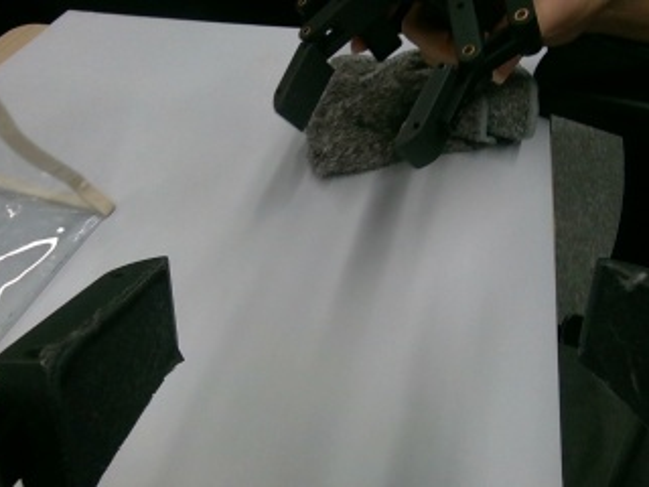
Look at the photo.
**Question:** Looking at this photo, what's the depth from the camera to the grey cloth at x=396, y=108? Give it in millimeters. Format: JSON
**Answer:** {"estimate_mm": 296}

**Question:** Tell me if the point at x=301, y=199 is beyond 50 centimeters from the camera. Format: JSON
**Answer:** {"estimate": false}

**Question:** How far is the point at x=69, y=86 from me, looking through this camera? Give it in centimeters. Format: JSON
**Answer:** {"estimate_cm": 39.5}

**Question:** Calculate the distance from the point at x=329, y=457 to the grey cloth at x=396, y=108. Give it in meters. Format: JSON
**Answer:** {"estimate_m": 0.217}

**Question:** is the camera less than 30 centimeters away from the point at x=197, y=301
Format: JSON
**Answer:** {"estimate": true}

